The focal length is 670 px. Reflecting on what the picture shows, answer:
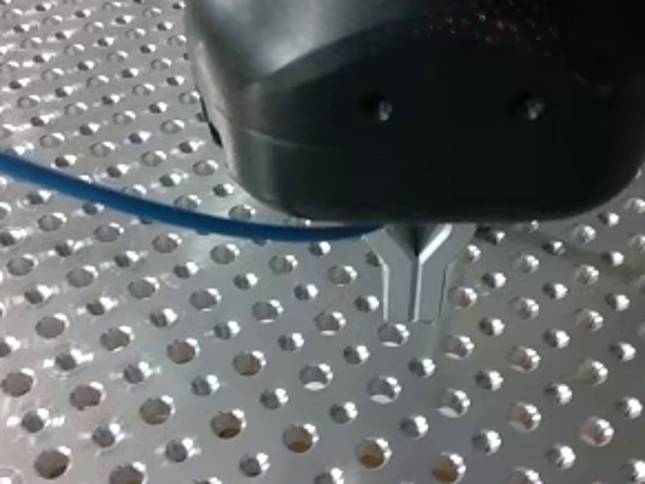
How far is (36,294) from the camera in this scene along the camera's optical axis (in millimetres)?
214

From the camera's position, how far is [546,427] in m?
0.183

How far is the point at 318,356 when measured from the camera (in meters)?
0.197

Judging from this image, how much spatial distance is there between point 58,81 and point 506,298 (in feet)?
0.670

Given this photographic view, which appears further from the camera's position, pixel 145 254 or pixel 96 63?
pixel 96 63

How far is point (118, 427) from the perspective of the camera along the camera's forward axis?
18.2 centimetres

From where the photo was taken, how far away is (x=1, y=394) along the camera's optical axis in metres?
0.188

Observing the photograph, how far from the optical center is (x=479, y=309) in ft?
0.694

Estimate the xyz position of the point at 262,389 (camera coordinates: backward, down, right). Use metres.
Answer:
(-0.190, 0.042, -0.017)

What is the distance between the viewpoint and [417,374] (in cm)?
19.4

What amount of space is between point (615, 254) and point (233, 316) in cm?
13.3

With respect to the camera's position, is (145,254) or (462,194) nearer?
(462,194)

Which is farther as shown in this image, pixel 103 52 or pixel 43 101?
pixel 103 52

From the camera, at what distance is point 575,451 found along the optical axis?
178 millimetres

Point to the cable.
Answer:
(49, 174)

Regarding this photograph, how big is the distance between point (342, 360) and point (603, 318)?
3.38 inches

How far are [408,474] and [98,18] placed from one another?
25.8 cm

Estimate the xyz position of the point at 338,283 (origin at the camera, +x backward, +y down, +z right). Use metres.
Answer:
(-0.225, 0.014, 0.005)
